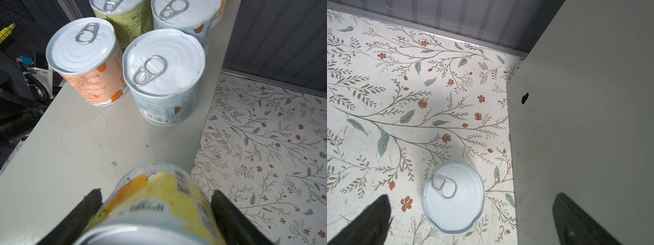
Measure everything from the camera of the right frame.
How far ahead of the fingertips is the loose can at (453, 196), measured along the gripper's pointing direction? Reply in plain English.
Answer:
7.5cm more.
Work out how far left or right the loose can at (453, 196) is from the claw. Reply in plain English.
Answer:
About 2.0cm to the left, I think.
